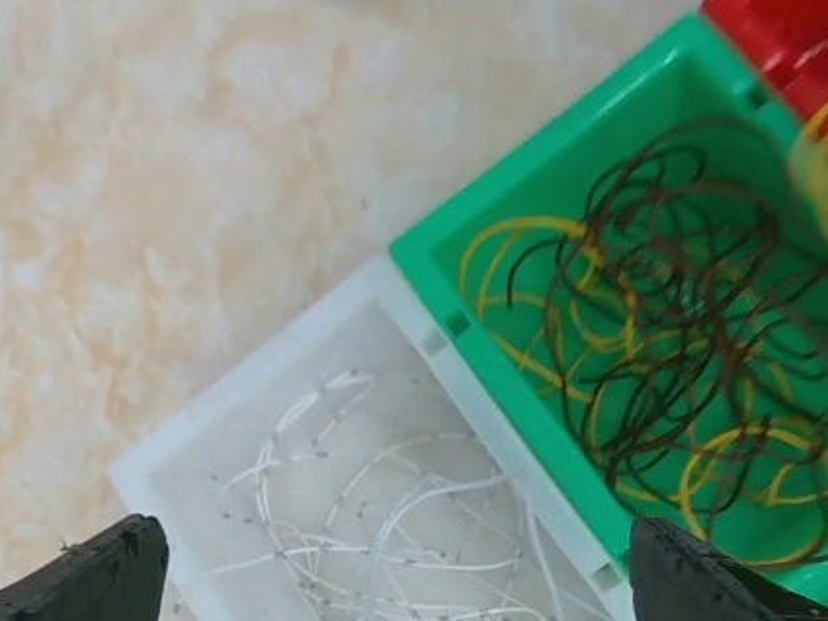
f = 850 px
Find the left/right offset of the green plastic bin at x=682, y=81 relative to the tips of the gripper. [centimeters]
9.0 cm to the right
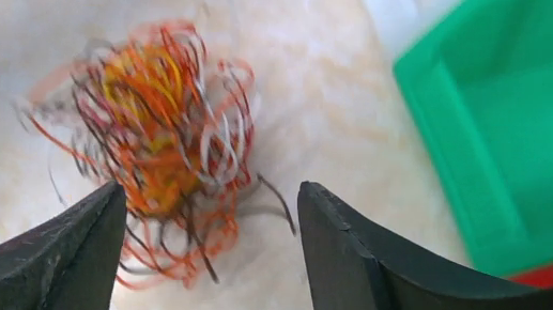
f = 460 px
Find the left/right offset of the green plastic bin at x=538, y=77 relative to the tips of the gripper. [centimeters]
18.2 cm to the right
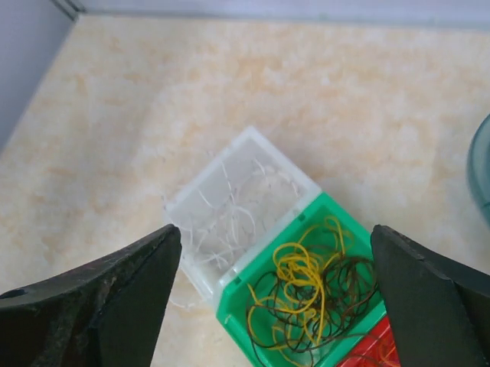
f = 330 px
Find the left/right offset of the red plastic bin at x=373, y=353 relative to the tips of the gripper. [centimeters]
7.9 cm to the right
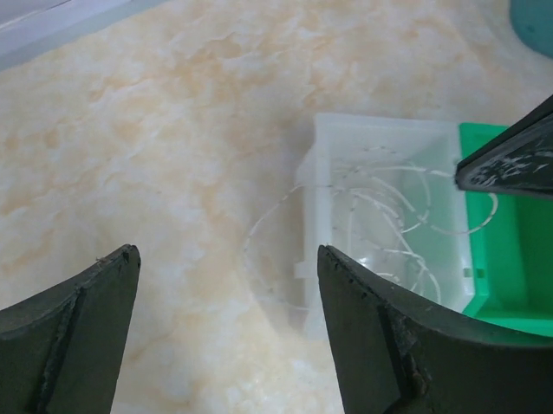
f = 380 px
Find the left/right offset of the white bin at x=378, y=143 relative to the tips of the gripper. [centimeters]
13.1 cm to the right
